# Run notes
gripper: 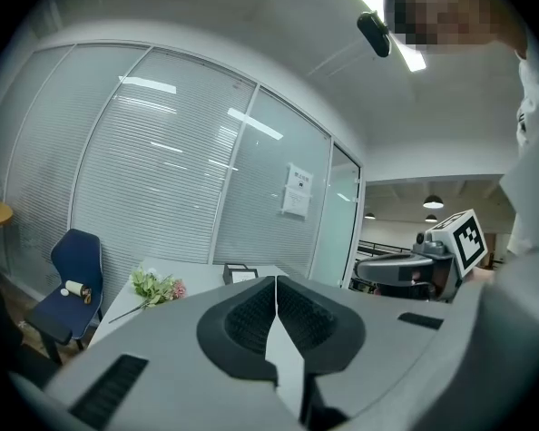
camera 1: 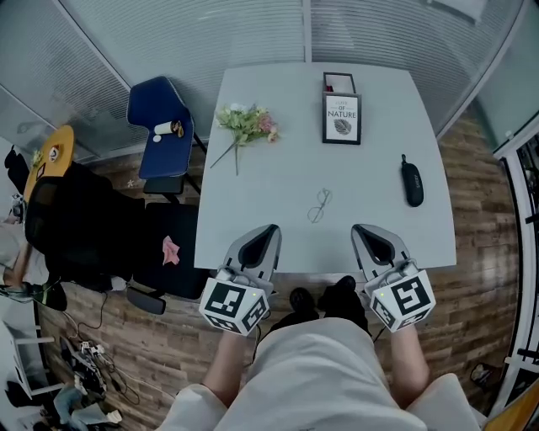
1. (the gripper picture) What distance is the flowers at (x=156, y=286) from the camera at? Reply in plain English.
15.6 inches from the camera.
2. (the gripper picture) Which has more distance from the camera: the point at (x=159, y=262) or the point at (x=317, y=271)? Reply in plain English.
That's the point at (x=317, y=271).
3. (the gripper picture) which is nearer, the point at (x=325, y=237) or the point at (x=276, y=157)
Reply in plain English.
The point at (x=276, y=157), I think.
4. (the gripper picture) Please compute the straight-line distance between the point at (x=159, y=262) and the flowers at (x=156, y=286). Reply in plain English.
16.3 inches
